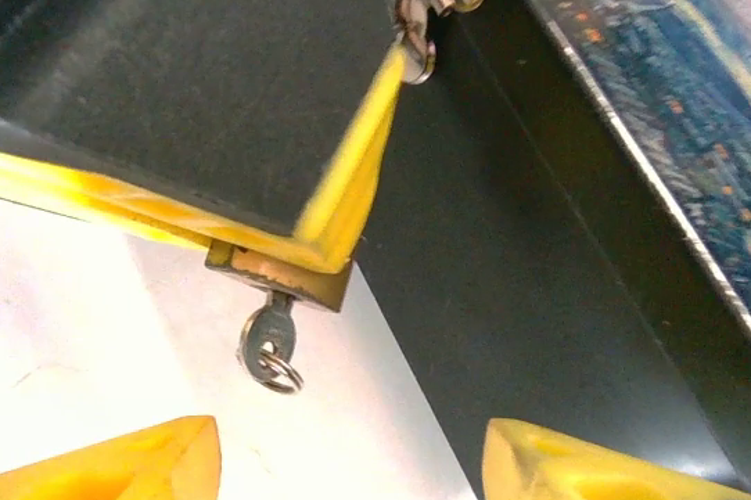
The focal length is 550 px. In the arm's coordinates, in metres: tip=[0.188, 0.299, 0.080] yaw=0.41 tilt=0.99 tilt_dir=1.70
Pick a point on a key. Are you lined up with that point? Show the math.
Key: at (269, 340)
Where the gripper would land if lowered vertically: (255, 472)
Error right in the image: about -0.015 m, ignoring height (the point only appears right of the landing spot because of the viewpoint)
Error up in the image: about 0.018 m
Image right, in the arm's axes = (cos(yaw), sin(yaw)) = (cos(0.41), sin(0.41)) = (0.917, 0.399)
Image up, in the arm's axes = (-sin(yaw), cos(yaw)) = (-0.399, 0.917)
Move = error right * image right + error up * image up = -0.015 * (0.917, 0.399) + 0.018 * (-0.399, 0.917) = (-0.021, 0.011) m
Goal = tip + move = (0.188, 0.299) + (-0.021, 0.011) = (0.167, 0.310) m
Length of the move = sqrt((-0.021)^2 + 0.011^2) = 0.024 m
Lined up (within 0.02 m)? 0.024 >= 0.02, so no
